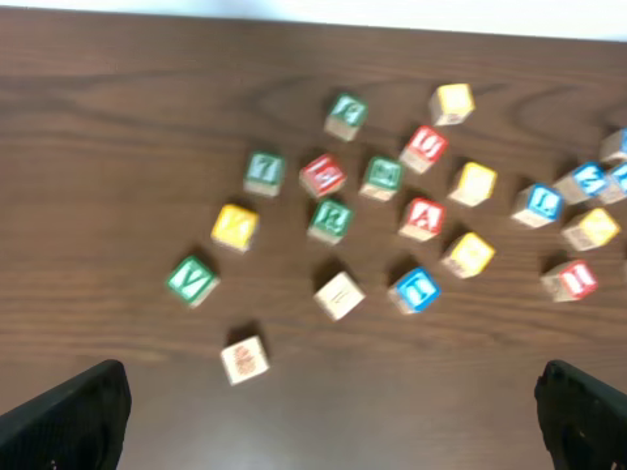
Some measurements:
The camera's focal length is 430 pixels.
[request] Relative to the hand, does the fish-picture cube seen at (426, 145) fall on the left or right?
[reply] right
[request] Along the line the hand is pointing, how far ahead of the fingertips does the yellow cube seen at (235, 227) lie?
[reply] about 10.6 inches
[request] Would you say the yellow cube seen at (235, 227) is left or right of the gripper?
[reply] left
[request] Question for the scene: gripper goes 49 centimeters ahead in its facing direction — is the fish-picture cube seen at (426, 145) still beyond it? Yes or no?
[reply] no
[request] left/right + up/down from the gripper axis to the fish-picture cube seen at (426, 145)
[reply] right by 3.7 inches / down by 1.2 inches
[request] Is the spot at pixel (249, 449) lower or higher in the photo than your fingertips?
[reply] lower
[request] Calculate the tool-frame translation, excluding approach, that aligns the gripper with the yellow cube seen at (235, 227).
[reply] left by 3.2 inches / down by 3.4 inches
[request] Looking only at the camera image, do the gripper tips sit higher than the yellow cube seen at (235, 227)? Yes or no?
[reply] no
